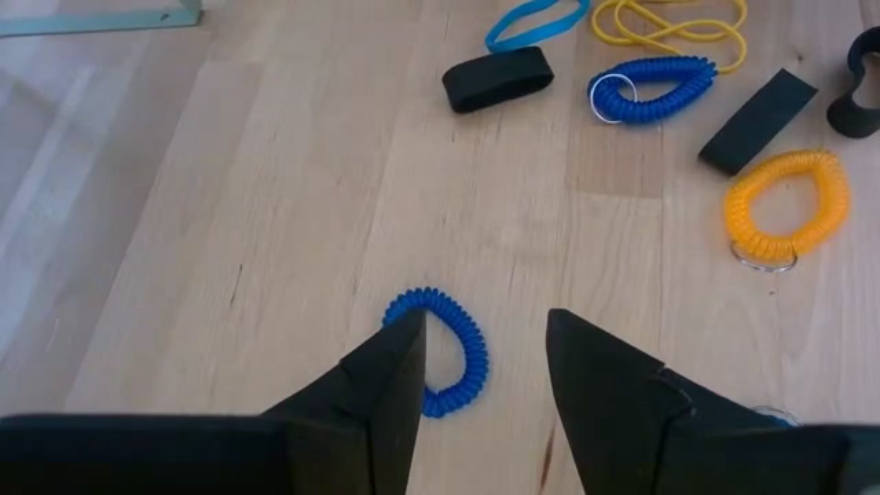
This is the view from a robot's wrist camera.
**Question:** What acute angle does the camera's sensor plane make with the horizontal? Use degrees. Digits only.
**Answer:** 22

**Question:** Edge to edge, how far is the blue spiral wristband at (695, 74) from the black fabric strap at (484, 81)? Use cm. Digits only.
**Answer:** 1.8

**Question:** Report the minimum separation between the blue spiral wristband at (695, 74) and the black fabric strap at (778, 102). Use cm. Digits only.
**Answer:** 2.0

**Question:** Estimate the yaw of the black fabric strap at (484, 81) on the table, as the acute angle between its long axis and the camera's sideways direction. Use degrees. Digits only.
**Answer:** 15

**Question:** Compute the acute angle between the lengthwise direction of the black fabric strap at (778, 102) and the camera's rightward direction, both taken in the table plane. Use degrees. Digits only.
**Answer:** 42

